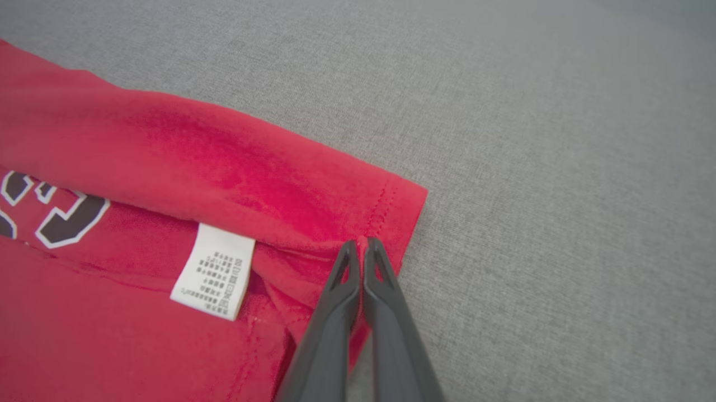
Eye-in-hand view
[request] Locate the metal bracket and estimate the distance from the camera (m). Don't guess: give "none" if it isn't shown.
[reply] none
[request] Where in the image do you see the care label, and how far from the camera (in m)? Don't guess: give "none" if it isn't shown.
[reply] column 212, row 270, 0.105 m
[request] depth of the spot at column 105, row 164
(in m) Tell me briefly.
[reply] Looking through the camera, the spot at column 105, row 164 is about 0.126 m away.
